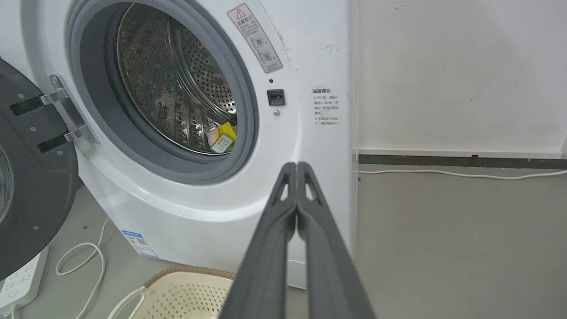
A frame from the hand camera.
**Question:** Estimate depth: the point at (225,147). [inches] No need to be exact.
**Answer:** 22in

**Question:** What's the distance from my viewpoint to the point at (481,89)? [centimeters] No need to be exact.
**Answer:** 67cm

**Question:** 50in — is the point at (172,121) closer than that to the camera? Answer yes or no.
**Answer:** yes

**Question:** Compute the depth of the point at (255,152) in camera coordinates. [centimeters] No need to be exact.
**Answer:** 38cm

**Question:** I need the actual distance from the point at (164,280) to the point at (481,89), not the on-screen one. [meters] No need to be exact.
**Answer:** 0.97m

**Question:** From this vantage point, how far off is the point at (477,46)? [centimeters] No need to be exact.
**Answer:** 62cm

